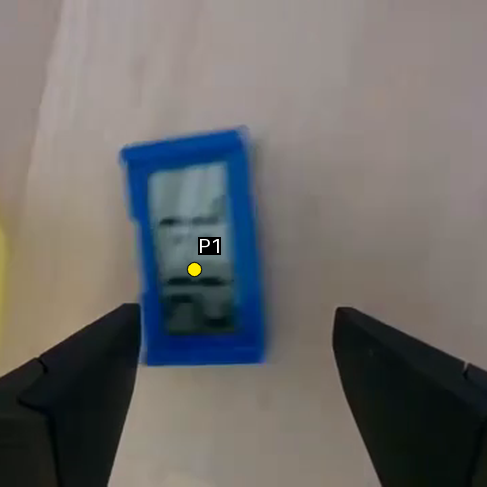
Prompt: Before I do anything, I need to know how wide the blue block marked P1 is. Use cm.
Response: About 3.2 cm

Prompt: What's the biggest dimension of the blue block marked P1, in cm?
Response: About 6.2 cm

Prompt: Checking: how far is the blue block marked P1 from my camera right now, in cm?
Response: About 12.1 cm

